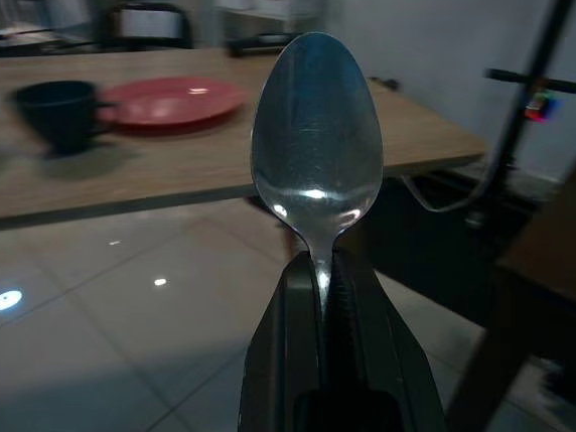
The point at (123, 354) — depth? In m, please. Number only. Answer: 1.014
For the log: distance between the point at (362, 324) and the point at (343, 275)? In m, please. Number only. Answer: 0.014
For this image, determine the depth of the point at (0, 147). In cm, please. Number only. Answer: 48.8
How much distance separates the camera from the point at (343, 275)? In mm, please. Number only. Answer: 87
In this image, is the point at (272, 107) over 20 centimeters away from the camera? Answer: No
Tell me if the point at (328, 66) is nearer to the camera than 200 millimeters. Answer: Yes
